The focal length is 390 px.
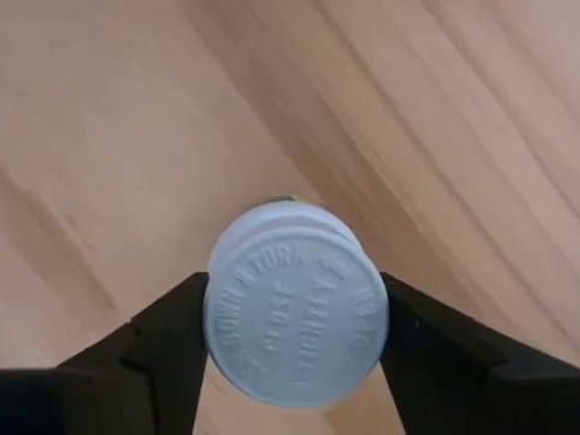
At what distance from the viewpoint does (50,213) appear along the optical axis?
178 mm

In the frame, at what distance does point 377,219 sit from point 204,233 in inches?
3.19

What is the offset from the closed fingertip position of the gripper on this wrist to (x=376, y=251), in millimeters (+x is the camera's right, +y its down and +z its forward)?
(39, -3, 78)

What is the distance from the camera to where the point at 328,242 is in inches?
3.42

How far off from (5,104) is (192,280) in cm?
15.0

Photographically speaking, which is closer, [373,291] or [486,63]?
[373,291]

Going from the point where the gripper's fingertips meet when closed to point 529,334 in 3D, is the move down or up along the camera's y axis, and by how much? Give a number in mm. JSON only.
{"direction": "down", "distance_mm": 36}

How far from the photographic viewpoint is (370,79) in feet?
0.589

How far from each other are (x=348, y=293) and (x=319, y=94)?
4.55 inches

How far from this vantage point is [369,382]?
0.193 m

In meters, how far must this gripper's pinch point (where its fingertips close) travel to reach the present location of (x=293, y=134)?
0.091

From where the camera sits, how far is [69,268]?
18.1 cm

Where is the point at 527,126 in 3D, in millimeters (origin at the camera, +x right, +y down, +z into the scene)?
(107, -41, 185)

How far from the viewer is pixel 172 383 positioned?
6.8cm

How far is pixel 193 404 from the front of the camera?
3.23 inches

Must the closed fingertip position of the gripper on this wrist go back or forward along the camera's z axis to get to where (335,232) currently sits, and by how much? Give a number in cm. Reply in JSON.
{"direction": "back", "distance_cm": 1.9}

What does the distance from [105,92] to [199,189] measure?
2.45 inches

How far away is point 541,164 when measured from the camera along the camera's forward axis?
0.188 metres

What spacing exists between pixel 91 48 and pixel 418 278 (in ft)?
0.609

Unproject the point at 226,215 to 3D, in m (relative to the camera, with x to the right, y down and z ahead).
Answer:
(-0.030, -0.001, 0.182)

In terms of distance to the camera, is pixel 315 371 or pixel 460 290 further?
pixel 460 290

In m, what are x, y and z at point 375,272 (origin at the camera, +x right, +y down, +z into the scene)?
(0.019, 0.012, 0.089)

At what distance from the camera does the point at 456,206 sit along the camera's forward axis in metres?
0.187

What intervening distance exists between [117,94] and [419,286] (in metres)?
0.167
